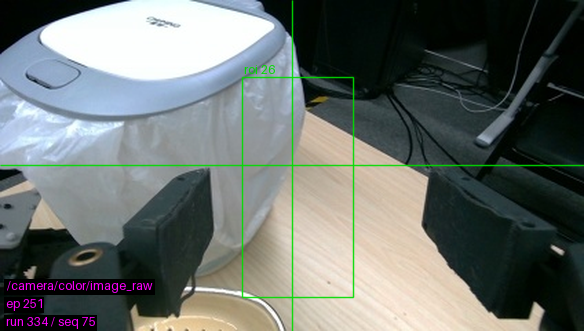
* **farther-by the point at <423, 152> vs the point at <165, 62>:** 129.1 cm.
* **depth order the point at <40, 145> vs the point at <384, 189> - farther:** The point at <384, 189>.
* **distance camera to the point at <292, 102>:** 26.8 cm.
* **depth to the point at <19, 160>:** 18.1 cm.
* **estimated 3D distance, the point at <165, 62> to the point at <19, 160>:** 10.6 cm.
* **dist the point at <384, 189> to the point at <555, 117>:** 95.2 cm.
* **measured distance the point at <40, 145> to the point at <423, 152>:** 154.7 cm.
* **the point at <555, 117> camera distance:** 101.3 cm.
